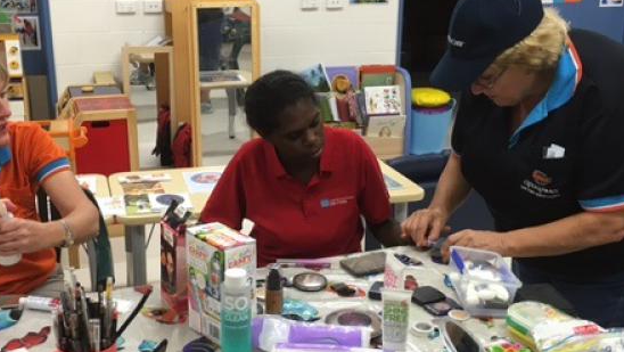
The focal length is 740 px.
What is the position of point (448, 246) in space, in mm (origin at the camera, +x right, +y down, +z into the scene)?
(329, 171, 1819)

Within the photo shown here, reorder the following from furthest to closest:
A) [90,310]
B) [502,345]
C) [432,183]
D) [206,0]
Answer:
[206,0] → [432,183] → [502,345] → [90,310]

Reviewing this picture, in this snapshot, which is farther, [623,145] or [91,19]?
[91,19]

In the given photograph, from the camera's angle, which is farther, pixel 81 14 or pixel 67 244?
pixel 81 14

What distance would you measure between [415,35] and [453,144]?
445cm

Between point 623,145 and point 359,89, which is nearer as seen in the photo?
point 623,145

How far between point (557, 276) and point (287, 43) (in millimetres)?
3292

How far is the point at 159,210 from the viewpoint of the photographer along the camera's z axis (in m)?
2.43

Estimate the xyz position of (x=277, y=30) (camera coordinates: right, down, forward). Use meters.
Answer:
(-0.23, -0.96, 4.86)

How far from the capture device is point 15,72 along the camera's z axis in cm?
407

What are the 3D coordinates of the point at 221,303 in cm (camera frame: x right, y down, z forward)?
(-17, 24, 140)

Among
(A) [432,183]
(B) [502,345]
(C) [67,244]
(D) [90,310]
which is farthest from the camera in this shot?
(A) [432,183]

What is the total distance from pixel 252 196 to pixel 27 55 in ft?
10.7

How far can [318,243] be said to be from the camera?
6.58ft

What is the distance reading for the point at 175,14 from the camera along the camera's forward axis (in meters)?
4.37

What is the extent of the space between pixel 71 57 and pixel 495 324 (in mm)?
3707

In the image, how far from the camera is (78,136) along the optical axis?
3471mm

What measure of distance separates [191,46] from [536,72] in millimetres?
2925

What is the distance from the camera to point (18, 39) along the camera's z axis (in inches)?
167

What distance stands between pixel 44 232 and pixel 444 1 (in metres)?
5.05

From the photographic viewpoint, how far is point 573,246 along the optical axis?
1.74m

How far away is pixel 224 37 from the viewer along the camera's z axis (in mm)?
4518

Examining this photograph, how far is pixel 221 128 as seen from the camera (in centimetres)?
488
